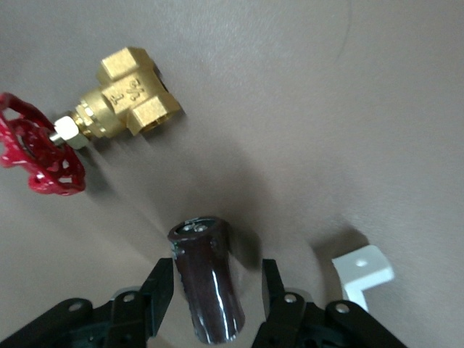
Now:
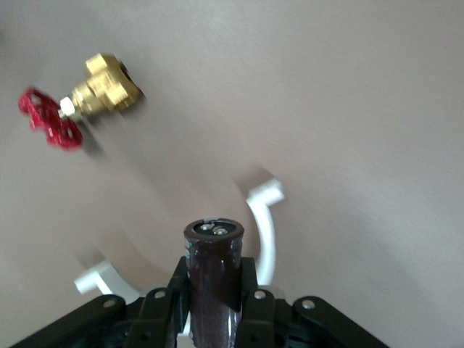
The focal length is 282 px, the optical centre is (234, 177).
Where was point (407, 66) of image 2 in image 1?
out of view
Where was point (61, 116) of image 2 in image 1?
[53, 139]
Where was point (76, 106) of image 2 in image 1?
[80, 124]
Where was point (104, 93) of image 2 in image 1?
[129, 109]
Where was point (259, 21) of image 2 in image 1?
[371, 16]
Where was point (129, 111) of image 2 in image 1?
[158, 133]
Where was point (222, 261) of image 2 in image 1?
moved
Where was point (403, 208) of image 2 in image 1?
out of view
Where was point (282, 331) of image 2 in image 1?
on the gripper
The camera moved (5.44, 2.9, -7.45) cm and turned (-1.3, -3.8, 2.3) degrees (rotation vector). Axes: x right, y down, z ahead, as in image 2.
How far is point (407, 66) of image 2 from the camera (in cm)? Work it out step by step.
Same point in image 1: out of view, so can't triangulate
Depth ≈ 20.3 cm
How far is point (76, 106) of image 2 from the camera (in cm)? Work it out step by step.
Same point in image 1: (80, 124)
Lens distortion: small
Corrected for the turn = (80, 124) rotated by (1.3, 3.8, -2.3) degrees = (101, 125)
Parallax in x = 101 − 76 = 25 px
Pixels from centre = 101 − 234 = -133 px
Depth = (focal length × move right − pixels from centre × move ahead) ÷ parallax = (282 × 5.44 − (-133) × (-7.45)) ÷ 25 = (1534.08 − 990.85) ÷ 25 = 543.23 ÷ 25 = 21.7 cm
